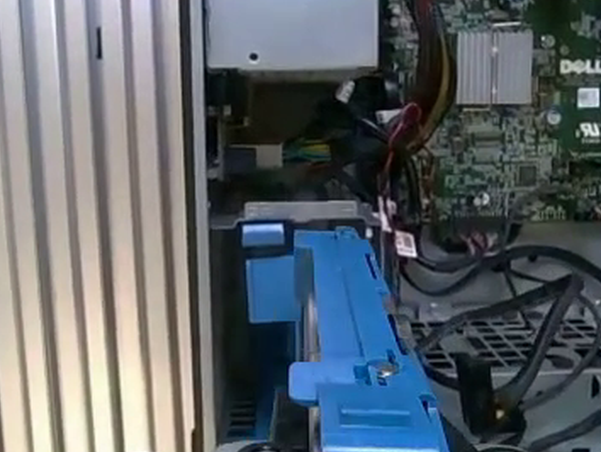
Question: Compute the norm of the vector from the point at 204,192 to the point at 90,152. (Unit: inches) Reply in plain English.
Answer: The real-world distance between the point at 204,192 and the point at 90,152 is approximately 7.9in.

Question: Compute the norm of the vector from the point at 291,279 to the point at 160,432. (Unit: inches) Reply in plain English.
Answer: The real-world distance between the point at 291,279 and the point at 160,432 is approximately 9.2in.

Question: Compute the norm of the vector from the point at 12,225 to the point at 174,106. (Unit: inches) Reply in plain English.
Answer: The real-world distance between the point at 12,225 and the point at 174,106 is approximately 5.2in.

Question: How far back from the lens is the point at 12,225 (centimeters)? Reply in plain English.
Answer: The camera is separated from the point at 12,225 by 43.6cm.

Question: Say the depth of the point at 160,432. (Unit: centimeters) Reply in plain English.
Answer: Measured from the camera, the point at 160,432 is 45.5cm away.

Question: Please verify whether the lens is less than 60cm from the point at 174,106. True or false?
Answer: True.

